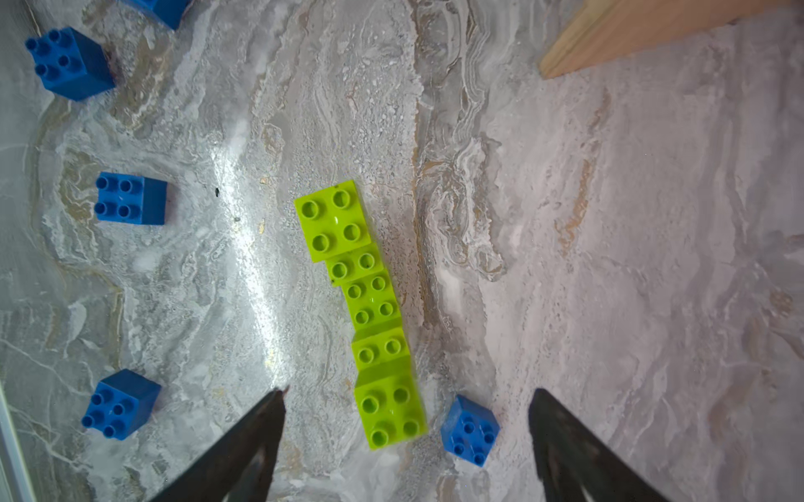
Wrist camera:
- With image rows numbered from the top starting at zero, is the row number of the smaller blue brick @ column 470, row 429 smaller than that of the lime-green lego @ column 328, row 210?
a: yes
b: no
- b
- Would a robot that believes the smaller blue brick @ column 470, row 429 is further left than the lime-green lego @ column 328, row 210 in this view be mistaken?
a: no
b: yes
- b
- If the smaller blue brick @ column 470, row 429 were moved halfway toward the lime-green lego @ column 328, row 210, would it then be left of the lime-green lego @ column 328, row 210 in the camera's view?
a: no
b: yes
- a
